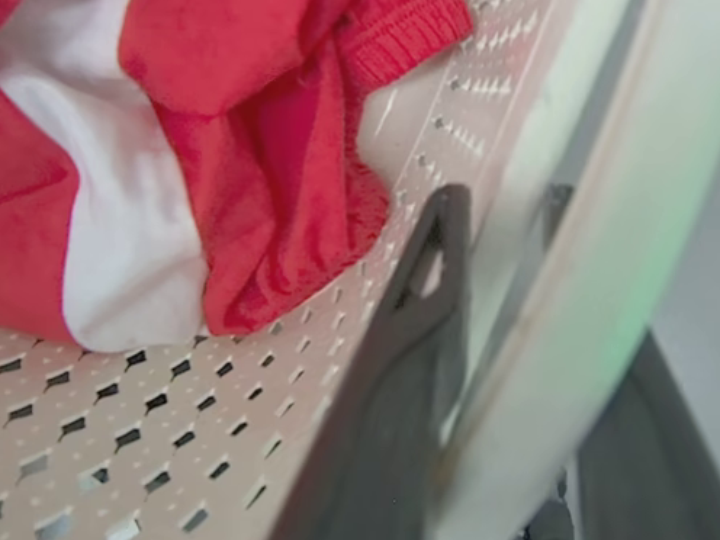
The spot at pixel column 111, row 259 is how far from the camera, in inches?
6.6 in

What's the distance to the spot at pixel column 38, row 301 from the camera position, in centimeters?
17.1 cm

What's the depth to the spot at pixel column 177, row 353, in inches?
7.5 in

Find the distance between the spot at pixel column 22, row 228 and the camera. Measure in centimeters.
16.8 cm

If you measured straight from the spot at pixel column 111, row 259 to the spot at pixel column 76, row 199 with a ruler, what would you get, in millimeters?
15 mm

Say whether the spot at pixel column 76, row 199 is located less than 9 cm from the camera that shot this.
No

